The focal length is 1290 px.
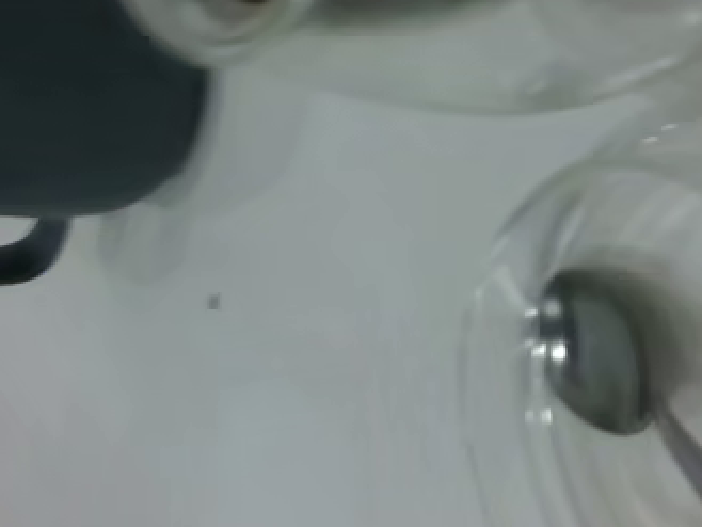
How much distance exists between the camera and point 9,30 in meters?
0.29

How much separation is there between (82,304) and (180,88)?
0.13 m

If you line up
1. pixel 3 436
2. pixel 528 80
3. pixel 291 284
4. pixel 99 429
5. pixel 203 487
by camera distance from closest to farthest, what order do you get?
pixel 528 80 → pixel 291 284 → pixel 203 487 → pixel 99 429 → pixel 3 436

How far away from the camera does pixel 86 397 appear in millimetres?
428

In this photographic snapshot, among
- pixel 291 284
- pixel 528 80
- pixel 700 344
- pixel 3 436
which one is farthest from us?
pixel 3 436

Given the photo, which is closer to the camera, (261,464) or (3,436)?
(261,464)

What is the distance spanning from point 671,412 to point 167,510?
20.8 cm

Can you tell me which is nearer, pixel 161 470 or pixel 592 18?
pixel 592 18

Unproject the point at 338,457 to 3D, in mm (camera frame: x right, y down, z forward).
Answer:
(-3, 44, 292)

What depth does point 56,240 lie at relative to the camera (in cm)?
38.4

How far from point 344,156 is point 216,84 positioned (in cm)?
6.3

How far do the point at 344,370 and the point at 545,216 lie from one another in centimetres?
7.7

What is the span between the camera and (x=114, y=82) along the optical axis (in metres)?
0.31

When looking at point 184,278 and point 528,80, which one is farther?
point 184,278

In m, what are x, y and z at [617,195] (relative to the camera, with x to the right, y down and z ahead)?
(0.043, -0.011, 0.211)

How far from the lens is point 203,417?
351mm

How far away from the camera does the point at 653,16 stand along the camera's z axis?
7.88 inches

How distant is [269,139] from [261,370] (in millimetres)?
57

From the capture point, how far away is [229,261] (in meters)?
0.33

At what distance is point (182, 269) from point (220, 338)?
0.092ft

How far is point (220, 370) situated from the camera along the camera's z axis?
0.34 meters

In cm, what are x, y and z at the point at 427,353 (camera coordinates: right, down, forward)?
(1.5, 1.8, 25.9)

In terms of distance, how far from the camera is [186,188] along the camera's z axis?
0.35m
